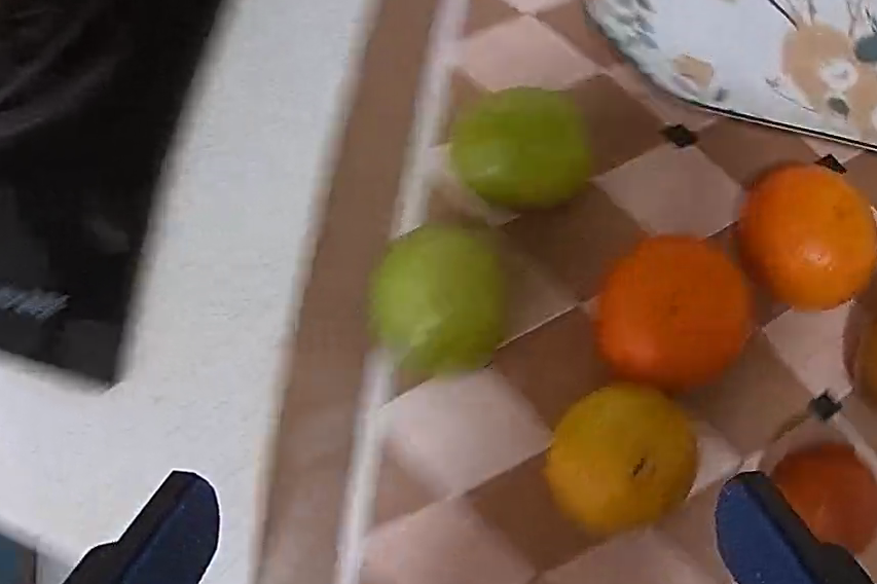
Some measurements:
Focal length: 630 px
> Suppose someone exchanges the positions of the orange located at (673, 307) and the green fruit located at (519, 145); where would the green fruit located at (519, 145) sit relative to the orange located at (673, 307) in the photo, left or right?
right
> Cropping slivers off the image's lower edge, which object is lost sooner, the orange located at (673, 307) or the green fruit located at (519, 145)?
the orange
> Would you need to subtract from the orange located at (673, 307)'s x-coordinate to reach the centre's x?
yes
